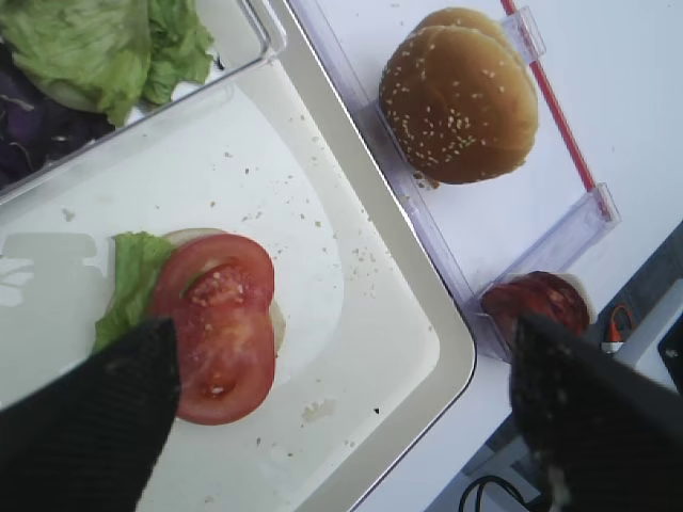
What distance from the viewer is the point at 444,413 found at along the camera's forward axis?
319 millimetres

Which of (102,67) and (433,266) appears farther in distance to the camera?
(433,266)

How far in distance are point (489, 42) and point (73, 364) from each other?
24.8cm

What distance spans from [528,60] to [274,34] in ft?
0.668

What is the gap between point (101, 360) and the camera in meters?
0.095

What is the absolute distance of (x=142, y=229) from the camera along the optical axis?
0.864 ft

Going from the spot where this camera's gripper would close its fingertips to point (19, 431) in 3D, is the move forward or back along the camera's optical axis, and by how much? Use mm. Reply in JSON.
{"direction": "back", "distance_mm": 49}

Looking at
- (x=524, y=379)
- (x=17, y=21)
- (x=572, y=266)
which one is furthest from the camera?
(x=572, y=266)

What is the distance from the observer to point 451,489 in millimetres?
354

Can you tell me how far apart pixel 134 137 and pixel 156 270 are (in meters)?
0.071

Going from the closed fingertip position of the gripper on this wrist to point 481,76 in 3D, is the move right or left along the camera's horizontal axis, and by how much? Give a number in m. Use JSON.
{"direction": "right", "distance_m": 0.064}

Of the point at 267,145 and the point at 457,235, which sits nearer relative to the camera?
the point at 267,145

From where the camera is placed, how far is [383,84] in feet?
0.956

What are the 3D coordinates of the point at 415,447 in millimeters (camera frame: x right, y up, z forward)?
(47, -139, 338)

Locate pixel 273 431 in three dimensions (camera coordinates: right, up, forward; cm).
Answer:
(-3.8, -11.1, 29.3)

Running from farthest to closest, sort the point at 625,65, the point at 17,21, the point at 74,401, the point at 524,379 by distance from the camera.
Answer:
the point at 625,65 > the point at 17,21 > the point at 524,379 > the point at 74,401

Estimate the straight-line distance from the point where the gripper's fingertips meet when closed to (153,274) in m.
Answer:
0.148

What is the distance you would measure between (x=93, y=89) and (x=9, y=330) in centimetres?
11.5

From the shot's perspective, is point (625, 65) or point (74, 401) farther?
point (625, 65)

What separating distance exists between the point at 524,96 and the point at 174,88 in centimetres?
17.2

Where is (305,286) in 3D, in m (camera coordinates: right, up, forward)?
(-0.021, -0.032, 0.304)

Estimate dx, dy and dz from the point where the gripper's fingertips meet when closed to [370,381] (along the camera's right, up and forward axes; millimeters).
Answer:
(16, -64, 201)

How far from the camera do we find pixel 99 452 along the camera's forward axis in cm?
8.6

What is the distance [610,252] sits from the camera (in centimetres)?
43.0

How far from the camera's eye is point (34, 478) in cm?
6.7

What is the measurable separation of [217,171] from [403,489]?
22.9 centimetres

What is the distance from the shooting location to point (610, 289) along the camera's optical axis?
42.9 cm
